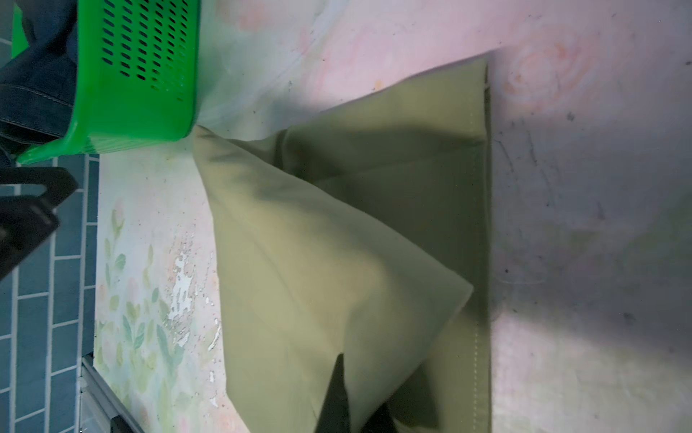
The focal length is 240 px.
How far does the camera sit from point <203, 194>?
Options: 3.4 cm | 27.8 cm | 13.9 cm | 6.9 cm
27.8 cm
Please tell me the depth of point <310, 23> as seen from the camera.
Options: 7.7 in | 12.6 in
7.7 in
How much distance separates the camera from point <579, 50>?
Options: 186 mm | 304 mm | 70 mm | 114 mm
114 mm
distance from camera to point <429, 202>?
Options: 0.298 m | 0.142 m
0.142 m
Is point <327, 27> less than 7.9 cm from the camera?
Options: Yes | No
No
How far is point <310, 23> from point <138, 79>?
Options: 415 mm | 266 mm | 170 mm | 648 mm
170 mm
